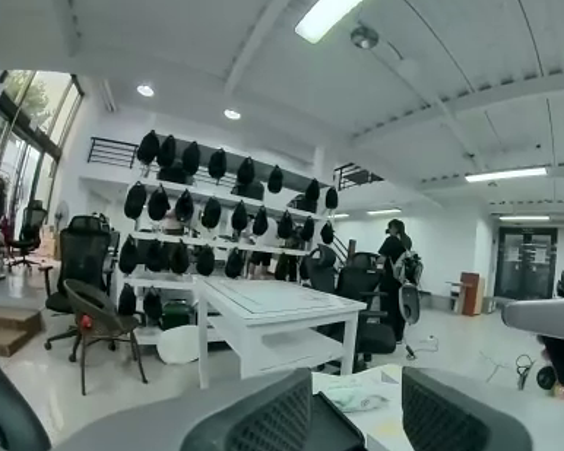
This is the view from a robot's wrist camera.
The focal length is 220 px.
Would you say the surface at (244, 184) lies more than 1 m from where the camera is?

yes

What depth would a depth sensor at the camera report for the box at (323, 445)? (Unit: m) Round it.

Depth: 0.2 m.

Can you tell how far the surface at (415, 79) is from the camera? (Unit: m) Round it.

Its depth is about 1.7 m.

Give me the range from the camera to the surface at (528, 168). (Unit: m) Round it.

Roughly 1.7 m.

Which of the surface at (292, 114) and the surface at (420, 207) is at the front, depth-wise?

The surface at (292, 114), I think.

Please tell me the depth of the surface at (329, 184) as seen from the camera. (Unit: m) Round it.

The depth is 2.6 m.

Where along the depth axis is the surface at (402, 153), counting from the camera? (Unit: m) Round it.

That's 3.3 m.

